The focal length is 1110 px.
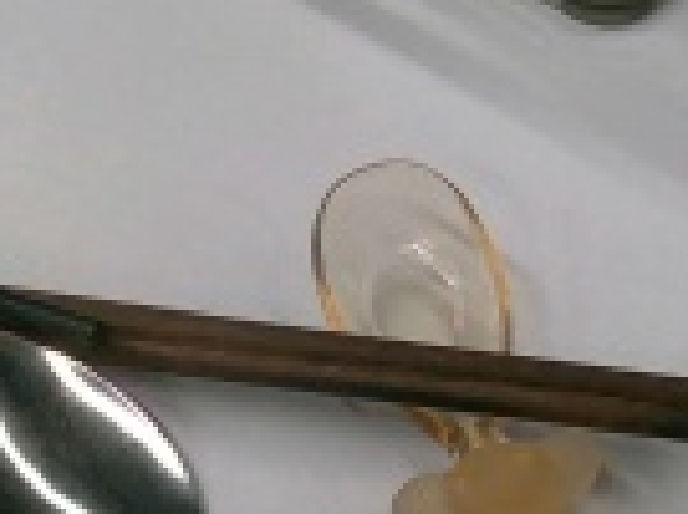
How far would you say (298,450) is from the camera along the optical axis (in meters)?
0.157

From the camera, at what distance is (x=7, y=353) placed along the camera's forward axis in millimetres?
149

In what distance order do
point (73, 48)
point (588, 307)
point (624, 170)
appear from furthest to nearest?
1. point (73, 48)
2. point (624, 170)
3. point (588, 307)

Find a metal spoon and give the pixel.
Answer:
(28, 455)

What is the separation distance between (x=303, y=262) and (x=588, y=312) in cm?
4.6

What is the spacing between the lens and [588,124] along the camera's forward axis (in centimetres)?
20.1

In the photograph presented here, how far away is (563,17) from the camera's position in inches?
8.80

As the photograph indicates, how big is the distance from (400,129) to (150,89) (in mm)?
51

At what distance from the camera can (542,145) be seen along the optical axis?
0.650ft

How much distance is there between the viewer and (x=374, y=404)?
0.161 m

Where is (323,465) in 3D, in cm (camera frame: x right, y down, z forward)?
(-0.3, 3.0, 15.4)

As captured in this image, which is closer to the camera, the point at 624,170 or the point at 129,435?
the point at 129,435

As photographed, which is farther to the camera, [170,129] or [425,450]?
[170,129]

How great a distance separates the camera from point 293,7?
0.235 metres

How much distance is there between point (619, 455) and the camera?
0.152 metres

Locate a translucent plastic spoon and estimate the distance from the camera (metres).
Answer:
(415, 287), 0.176 metres

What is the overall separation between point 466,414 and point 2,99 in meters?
0.124

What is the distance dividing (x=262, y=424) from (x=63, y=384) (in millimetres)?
30

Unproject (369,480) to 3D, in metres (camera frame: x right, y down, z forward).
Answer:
(0.003, 0.031, 0.152)
